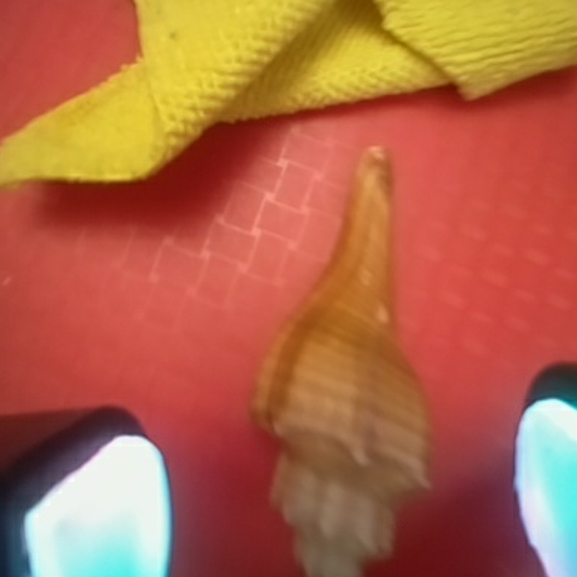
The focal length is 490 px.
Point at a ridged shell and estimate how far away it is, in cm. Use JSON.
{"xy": [341, 414], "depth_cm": 7.8}
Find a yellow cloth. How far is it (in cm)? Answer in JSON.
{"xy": [327, 3], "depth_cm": 9.3}
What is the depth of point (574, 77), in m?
0.122
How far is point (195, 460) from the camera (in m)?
0.098
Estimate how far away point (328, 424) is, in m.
0.078
